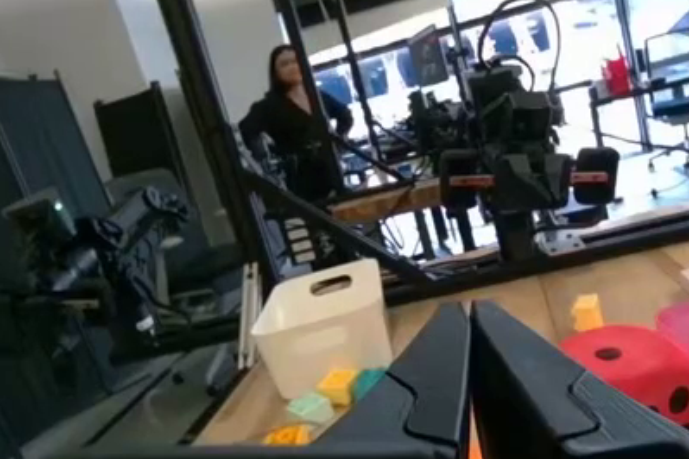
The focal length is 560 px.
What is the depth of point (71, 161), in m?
3.082
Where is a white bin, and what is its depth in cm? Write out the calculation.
Position in the image: (320, 326)
Edges: (256, 349), (383, 310)
Apparent span = √((383 - 256)² + (349 - 310)²) = 133 px
True span ≈ 14.0 cm
Depth = focal length · true span / apparent span = 560 · 14.0 / 133 = 58.9 cm
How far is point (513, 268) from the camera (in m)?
0.767
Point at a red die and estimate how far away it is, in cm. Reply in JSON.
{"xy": [634, 368], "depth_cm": 33.4}
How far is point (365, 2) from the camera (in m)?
4.275
